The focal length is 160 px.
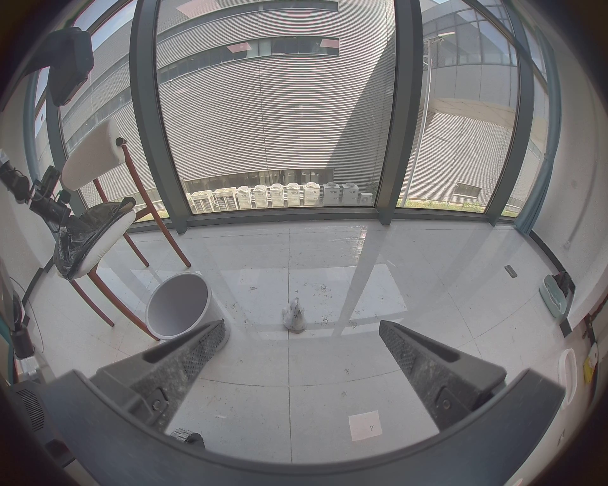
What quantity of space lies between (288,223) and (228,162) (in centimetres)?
56.6

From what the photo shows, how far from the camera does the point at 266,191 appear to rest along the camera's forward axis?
3.521 ft

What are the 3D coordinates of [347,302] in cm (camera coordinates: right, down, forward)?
(18.6, 24.4, 65.6)

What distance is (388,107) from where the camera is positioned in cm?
74.0

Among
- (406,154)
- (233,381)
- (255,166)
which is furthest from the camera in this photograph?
(255,166)

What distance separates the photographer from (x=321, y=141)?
34.95 inches

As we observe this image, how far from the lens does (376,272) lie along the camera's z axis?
77.1 cm

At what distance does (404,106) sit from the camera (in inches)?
24.67

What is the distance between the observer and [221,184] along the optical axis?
101.4 centimetres

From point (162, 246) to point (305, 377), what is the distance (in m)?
1.179

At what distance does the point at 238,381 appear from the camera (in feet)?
1.384

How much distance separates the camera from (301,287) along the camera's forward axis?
72.0 cm

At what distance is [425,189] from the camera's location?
3.529 ft

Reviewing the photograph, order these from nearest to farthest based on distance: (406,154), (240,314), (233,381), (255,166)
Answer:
(233,381)
(240,314)
(406,154)
(255,166)

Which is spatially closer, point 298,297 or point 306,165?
point 298,297

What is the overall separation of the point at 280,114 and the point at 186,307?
105.6 centimetres

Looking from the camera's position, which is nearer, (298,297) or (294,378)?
(294,378)

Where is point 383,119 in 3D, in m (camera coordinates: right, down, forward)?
(0.494, -0.763, 0.792)

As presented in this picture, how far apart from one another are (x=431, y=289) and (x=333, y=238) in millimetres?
605

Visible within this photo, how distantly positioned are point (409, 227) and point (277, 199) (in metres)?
0.978

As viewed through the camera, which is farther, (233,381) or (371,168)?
(371,168)

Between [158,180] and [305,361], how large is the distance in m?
1.240

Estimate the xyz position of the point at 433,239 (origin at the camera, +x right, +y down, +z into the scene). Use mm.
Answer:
(907, -30, 956)
